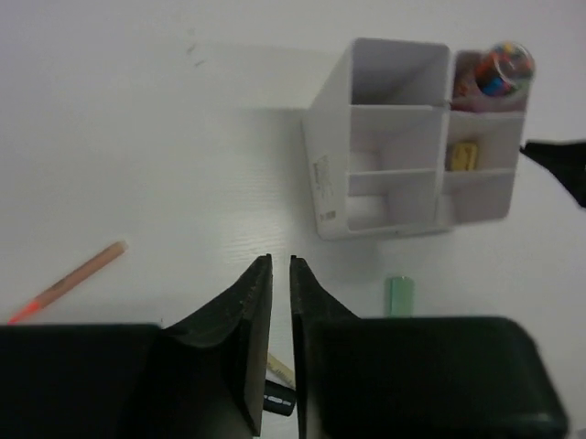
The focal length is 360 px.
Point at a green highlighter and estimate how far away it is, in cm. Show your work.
Position in the image: (399, 287)
Edges: (385, 296), (413, 296)
Size in the image = 413 − 385 = 28 px
Actual size ≈ 3.2 cm
Distance = focal length × actual size ÷ size in the image = 360 × 3.2 ÷ 28 = 41.1 cm
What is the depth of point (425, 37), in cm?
47.3
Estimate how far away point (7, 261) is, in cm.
29.4
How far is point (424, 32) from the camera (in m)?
0.474
